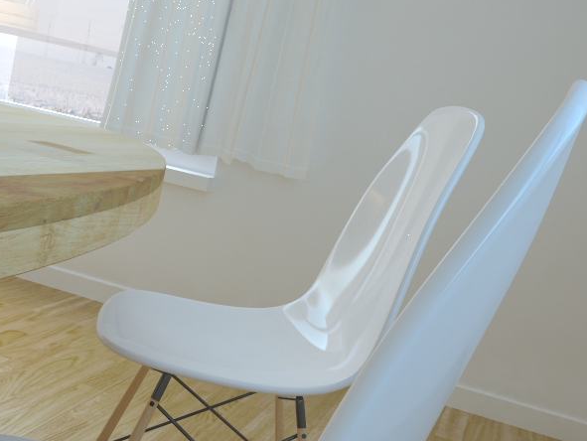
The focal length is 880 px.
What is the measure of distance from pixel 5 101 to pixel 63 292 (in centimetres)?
79

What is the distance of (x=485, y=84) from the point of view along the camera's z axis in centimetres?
280

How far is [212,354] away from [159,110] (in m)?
1.72

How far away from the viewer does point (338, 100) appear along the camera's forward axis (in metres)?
2.92

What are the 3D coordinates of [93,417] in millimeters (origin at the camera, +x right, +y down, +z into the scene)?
(-494, 487, 2157)

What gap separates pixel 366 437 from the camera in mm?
415

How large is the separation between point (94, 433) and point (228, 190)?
1179mm

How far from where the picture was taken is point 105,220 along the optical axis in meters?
0.94

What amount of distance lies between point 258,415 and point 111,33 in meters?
1.58

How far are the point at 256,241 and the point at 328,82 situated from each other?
1.95ft

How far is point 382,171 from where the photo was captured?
1.55m

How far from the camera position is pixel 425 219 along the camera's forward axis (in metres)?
1.30

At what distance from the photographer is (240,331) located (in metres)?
1.52

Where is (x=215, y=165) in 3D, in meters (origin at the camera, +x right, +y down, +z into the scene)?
(-0.28, -0.20, 3.12)

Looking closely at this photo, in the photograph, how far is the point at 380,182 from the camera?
154 centimetres

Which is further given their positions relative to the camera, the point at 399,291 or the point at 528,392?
the point at 528,392

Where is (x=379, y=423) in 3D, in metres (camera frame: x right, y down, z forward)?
(0.04, 0.10, 0.42)

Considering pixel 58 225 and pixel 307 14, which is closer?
pixel 58 225

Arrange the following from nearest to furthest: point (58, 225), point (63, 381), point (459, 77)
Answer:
point (58, 225) → point (63, 381) → point (459, 77)

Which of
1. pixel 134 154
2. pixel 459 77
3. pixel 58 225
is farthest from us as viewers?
pixel 459 77

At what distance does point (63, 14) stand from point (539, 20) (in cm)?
172

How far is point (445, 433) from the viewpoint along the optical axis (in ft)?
8.63

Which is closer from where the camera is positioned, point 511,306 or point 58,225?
point 58,225
